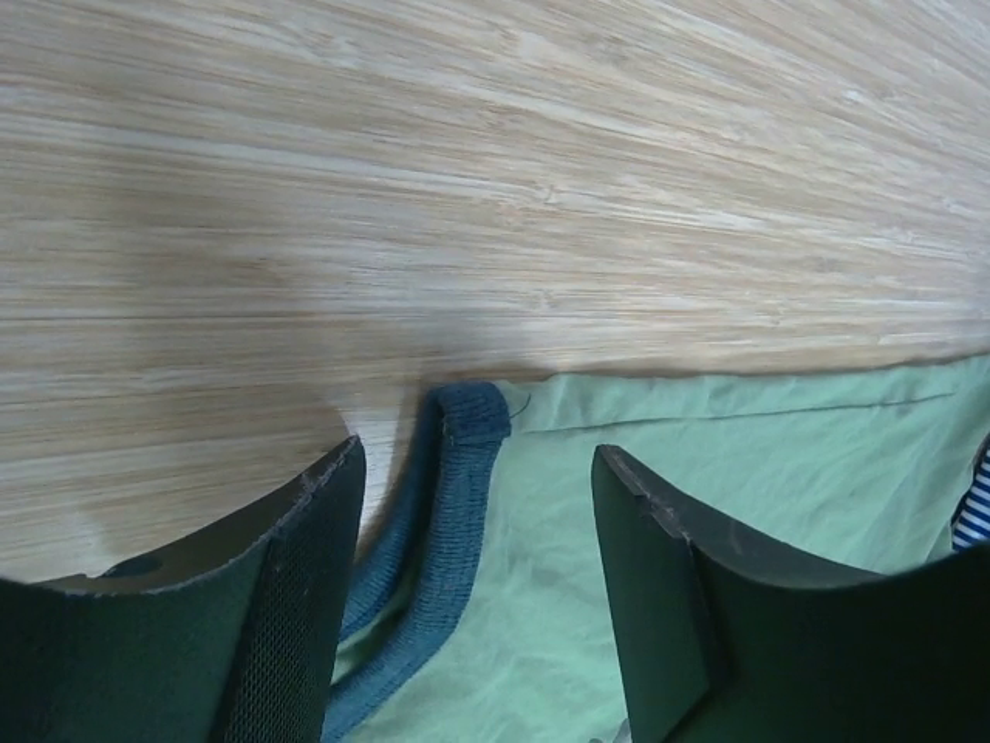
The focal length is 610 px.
How far does the camera sit from the green cloth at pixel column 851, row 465?
Approx. 0.32 m.
Lateral offset, tool tip to the green cloth?
0.19 m to the right.
